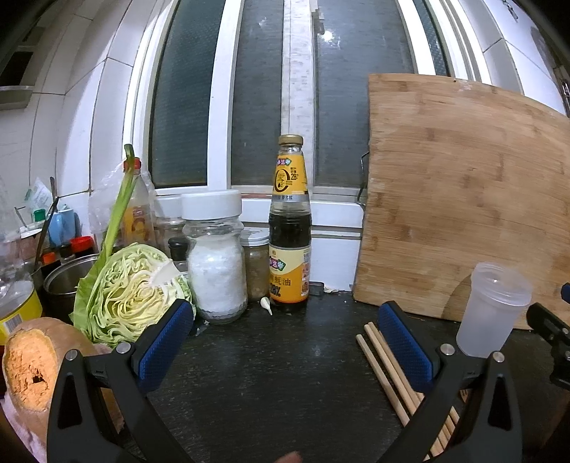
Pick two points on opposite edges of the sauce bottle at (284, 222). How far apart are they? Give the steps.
Real size: about 5.5 cm
Edges: (268, 222), (310, 222)
Size in the image = 310 - 268 = 42 px
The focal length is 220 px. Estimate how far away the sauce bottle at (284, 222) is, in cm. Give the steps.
Depth = focal length * real size / size in the image = 220 * 5.5 / 42 = 28.8 cm
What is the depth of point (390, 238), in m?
0.293
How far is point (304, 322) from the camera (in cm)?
28.3
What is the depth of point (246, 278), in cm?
31.8
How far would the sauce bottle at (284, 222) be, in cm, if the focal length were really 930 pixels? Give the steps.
Depth = focal length * real size / size in the image = 930 * 5.5 / 42 = 121.8 cm
